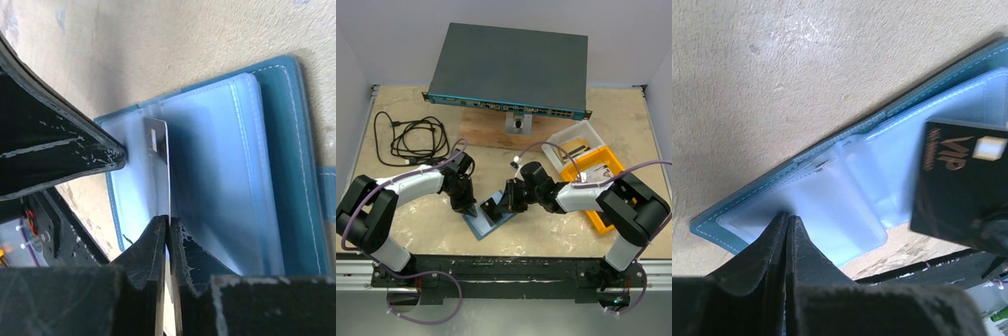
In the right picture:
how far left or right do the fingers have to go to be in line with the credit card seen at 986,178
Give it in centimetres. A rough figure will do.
right by 9 cm

